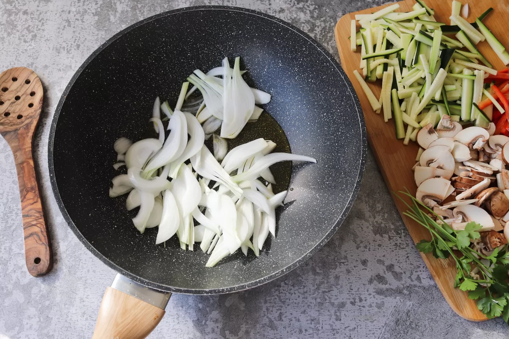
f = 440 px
What would a ruler say the sliced white onion at x=268, y=163 is, lengthwise? Use a full sentence.
End to end, the sliced white onion at x=268, y=163 spans about 81mm.
depth of the white mushroom slice at x=430, y=173
Use a full sentence.
The white mushroom slice at x=430, y=173 sits 419mm from the camera.
Can you estimate how long the white mushroom slice at x=430, y=173 is? Use a full sentence.
A ruler laid along the white mushroom slice at x=430, y=173 would read about 37mm.
